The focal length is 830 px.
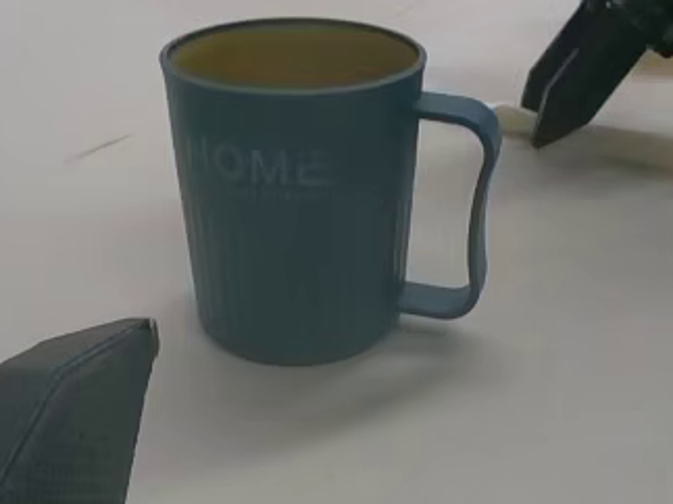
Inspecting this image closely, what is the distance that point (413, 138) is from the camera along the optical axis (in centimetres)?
24.6

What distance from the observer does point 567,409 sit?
0.237 m

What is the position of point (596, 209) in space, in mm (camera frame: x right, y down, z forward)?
(112, -18, 349)

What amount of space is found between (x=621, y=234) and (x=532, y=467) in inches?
5.73

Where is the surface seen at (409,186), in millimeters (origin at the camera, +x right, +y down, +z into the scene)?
(23, -20, 253)

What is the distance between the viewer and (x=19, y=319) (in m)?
0.282

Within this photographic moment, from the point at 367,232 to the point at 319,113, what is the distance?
42mm

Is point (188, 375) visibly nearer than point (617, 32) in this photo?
Yes

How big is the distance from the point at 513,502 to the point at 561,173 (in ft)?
0.685

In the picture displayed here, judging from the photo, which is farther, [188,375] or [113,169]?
[113,169]

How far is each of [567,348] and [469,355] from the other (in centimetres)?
3.3

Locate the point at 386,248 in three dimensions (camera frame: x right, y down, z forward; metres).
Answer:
(0.016, -0.001, 0.253)

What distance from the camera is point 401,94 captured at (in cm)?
22.9

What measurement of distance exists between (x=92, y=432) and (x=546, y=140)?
35.3 cm

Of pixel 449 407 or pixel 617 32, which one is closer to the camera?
pixel 449 407

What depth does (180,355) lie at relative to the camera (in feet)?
0.863

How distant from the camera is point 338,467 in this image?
0.218 meters

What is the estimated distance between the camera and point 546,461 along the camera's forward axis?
219mm

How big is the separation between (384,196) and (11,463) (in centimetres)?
18.3

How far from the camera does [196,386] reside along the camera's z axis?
0.817ft

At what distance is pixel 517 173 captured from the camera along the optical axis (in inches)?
14.89
